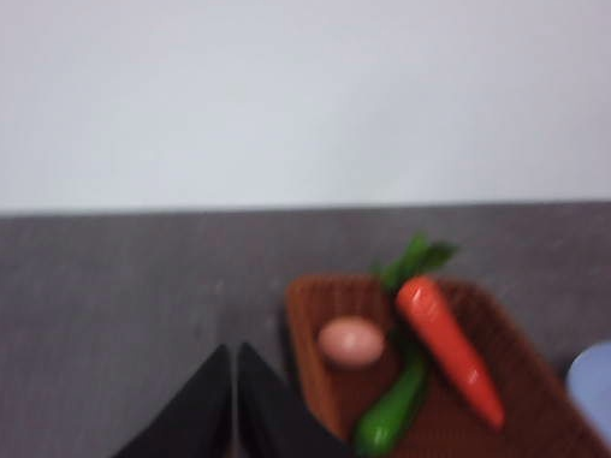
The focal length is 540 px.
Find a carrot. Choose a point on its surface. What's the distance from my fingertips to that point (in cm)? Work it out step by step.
Where the fingertips would meet: at (239, 358), depth: about 12.3 cm
Carrot: at (422, 304), depth: about 49.4 cm
Ahead = object depth - fingertip depth = 49.4 - 12.3 = 37.1 cm
Right of the fingertips: about 16.8 cm
Down from the fingertips: about 4.0 cm
Distance = sqrt(ahead^2 + right^2 + down^2) = sqrt(37.1^2 + 16.8^2 + 4.0^2) = 40.9 cm
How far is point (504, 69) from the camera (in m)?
0.765
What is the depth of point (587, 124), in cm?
82.2
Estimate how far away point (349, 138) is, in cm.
79.0
